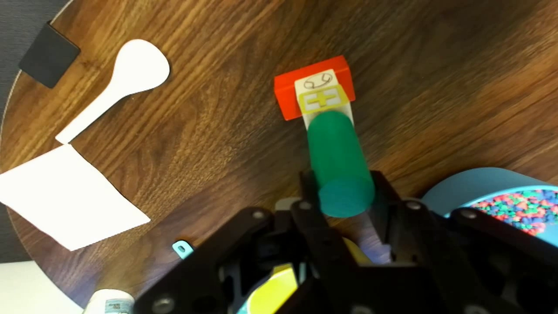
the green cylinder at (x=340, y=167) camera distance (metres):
0.15
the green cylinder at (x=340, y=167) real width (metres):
0.03
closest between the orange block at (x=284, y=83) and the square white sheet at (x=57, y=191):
orange block
